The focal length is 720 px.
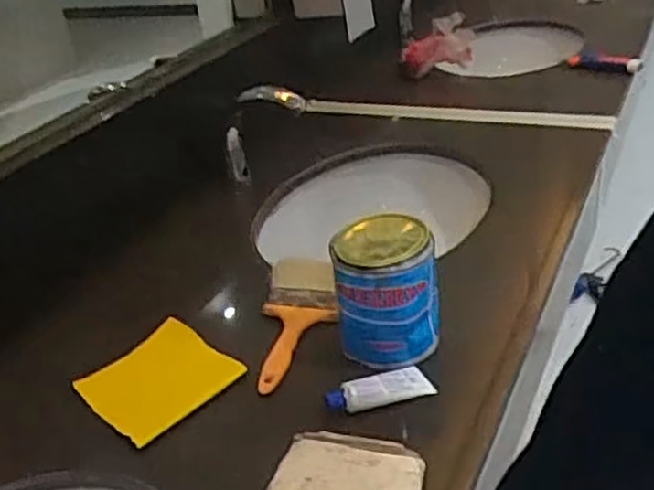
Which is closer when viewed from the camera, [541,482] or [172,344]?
[541,482]

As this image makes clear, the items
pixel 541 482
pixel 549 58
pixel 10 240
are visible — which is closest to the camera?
pixel 541 482

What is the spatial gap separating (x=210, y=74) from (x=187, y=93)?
0.06 m

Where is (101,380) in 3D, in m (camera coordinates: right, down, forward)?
(-0.248, 0.150, 0.776)

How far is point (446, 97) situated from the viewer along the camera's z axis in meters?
1.68

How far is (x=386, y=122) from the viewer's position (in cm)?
140.8

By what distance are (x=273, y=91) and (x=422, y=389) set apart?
53.3cm

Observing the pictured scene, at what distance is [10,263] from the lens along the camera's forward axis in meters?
1.16

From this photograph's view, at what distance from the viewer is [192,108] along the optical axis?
51.23 inches

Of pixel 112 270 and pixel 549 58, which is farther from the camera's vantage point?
pixel 549 58

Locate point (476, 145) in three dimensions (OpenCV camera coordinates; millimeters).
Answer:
(263, -176, 1290)

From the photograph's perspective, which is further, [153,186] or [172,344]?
[153,186]

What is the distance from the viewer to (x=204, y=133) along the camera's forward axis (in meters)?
1.25

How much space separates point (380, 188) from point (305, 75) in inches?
12.49

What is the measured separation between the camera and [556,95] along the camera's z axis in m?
1.59

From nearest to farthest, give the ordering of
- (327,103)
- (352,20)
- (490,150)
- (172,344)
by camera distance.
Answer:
(172,344)
(490,150)
(327,103)
(352,20)

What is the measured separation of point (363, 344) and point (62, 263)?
0.69 m

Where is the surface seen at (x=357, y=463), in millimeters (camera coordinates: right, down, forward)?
(26, 192, 631)

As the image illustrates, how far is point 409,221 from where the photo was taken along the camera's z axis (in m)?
0.76

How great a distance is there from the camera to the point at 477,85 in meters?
1.52

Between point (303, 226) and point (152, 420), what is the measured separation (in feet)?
1.95

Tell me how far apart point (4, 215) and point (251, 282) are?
0.46 metres

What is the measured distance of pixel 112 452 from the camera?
0.70 metres
